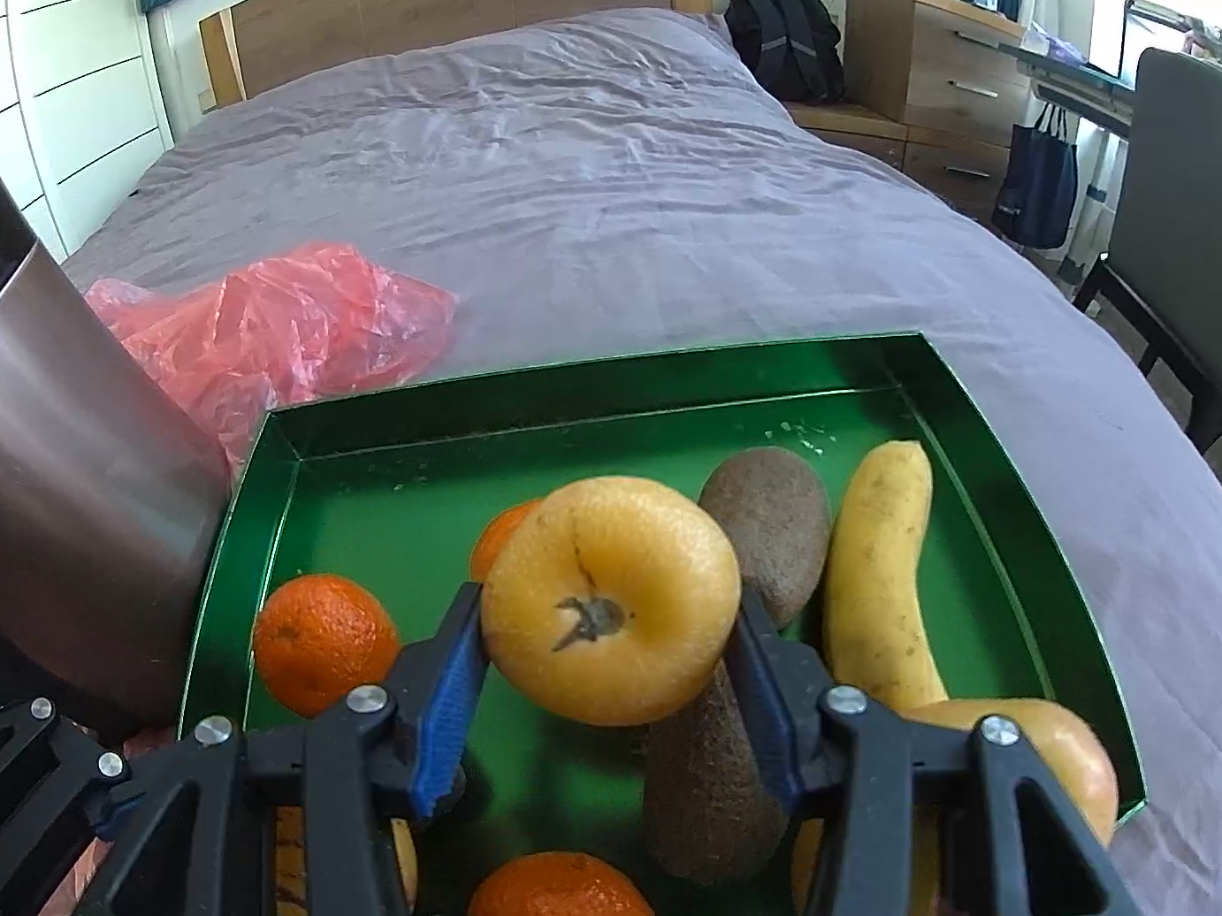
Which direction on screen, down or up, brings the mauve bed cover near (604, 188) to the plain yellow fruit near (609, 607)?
down
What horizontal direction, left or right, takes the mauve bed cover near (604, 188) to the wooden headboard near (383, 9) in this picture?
left
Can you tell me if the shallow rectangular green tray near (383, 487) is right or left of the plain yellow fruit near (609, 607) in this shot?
left
